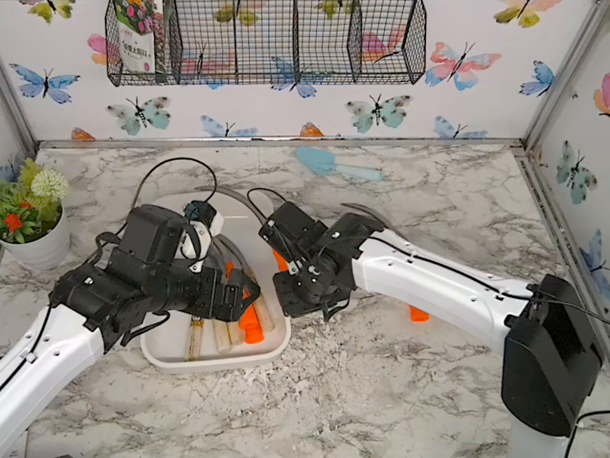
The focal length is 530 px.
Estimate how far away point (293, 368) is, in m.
0.90
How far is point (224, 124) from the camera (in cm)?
125.9
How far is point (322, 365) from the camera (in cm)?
90.2
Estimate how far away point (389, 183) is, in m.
1.16
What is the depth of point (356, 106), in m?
1.22
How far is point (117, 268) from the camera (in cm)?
58.8
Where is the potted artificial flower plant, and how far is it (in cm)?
(26, 218), 91.6 cm
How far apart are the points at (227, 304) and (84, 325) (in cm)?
21.0
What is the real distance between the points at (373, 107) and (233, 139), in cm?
33.9
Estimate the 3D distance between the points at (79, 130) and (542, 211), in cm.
106.1
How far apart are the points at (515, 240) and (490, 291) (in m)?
0.63
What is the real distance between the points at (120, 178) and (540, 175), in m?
0.97
